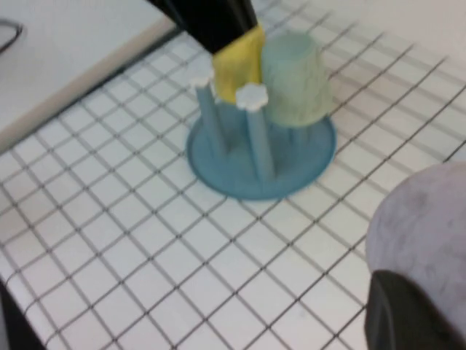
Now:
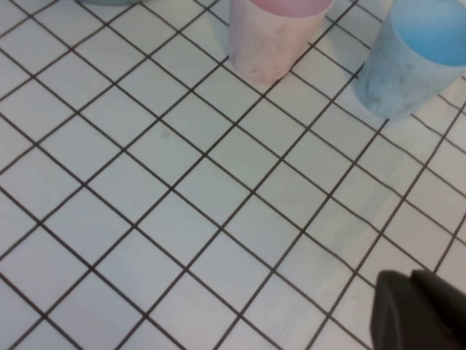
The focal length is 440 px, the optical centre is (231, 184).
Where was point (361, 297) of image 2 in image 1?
out of view
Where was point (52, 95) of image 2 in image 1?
[217, 278]
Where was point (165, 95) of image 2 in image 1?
[303, 277]
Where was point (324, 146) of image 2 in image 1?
hidden
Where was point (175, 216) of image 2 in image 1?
out of view
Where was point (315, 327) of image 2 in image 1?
out of view
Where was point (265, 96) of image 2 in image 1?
hidden
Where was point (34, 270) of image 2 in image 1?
out of view
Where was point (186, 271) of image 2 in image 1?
out of view
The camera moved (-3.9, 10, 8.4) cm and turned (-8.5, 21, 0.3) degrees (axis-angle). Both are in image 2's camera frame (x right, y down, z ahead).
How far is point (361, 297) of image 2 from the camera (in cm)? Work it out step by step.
Match in image 1: out of view, so can't triangulate
Depth: about 32.2 cm
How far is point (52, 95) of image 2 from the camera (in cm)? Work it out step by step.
Match in image 1: (217, 278)
Lens distortion: small
Corrected for the turn = (217, 278) rotated by (8.5, -21, -0.3) degrees = (48, 216)
Shift in y = 216 - 95 = 121 px
Pixels from centre = 216 - 184 = 32 px
Depth = (focal length * move down - pixels from centre * move ahead) / shift = (440 * 10 - 32 * 8.4) / 121 = (4400 - 268.8) / 121 = 4131.2 / 121 = 34.1 cm
